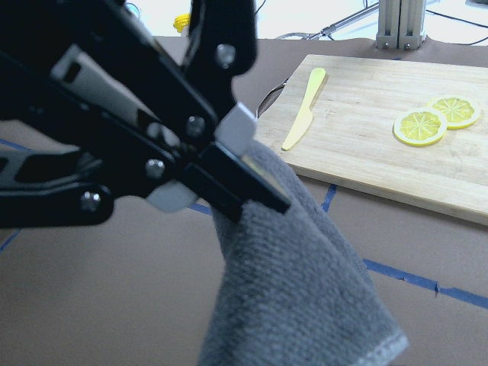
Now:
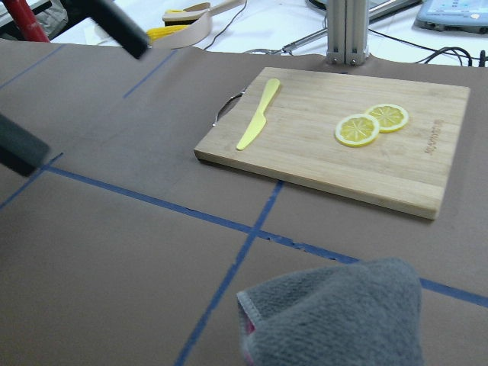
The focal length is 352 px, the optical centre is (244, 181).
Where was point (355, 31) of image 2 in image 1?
[412, 11]
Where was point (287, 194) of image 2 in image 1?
[342, 200]
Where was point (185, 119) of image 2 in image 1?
hidden
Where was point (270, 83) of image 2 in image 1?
[314, 73]
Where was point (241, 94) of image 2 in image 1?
[282, 85]
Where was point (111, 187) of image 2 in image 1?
hidden
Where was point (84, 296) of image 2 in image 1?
[126, 312]
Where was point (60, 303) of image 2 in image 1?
[102, 319]
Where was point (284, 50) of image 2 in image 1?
[322, 33]
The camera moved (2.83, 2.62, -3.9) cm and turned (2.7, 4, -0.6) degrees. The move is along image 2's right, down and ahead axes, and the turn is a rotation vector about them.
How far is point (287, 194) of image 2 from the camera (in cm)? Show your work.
Match in image 1: (342, 200)
Lens distortion: small
Without the rotation = (342, 200) rotated by (-2.7, -4, 0.6) degrees = (316, 217)
Shift in x = 316 - 287 = 29 px
Pixels from centre = 316 - 244 = 72 px
Depth = (focal length * move right - pixels from centre * move ahead) / shift = (352 * 2.83 - 72 * (-3.9)) / 29 = (996.16 - (-280.8)) / 29 = 1276.96 / 29 = 44.0 cm
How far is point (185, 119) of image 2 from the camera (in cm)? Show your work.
Match in image 1: hidden, so can't triangulate
Depth by eye: about 60.8 cm
